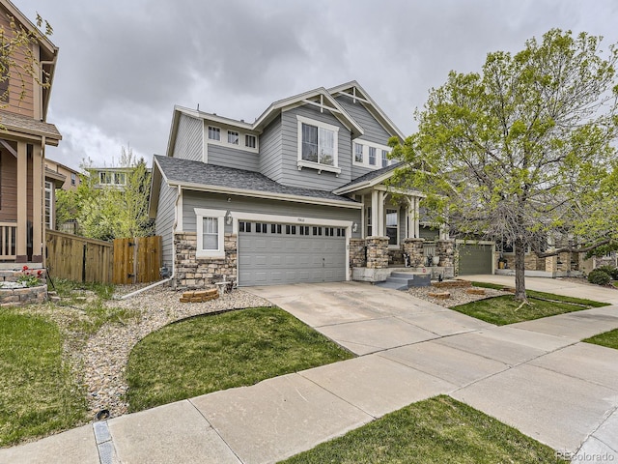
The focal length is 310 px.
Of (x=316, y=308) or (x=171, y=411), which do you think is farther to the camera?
(x=316, y=308)

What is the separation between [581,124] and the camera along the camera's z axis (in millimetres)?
7953

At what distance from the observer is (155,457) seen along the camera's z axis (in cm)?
244

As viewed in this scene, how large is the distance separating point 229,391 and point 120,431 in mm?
1115

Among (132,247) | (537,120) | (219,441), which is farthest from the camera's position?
(132,247)

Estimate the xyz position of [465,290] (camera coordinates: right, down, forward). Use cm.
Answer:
(554, 206, 1095)

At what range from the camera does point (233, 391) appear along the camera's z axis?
3588mm

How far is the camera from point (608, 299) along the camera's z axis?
11555 millimetres

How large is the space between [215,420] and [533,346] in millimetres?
5744

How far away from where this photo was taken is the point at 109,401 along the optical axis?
11.1 feet

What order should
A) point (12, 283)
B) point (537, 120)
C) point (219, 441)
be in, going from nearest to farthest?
point (219, 441) → point (12, 283) → point (537, 120)

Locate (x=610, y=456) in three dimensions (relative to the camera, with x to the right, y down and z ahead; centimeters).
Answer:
(259, 193, 267)

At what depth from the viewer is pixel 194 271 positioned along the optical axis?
9.34m

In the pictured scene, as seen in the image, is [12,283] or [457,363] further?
[12,283]

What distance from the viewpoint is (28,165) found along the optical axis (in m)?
9.28

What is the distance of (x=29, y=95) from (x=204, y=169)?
5.13 metres

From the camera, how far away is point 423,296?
976 centimetres

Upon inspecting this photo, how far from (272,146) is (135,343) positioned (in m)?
9.56

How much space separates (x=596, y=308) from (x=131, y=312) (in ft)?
43.1

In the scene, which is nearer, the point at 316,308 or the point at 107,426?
the point at 107,426

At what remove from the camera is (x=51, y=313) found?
585 centimetres

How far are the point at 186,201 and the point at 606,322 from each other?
11.8 metres

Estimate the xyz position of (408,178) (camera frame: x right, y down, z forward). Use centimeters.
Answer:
(341, -183, 1058)
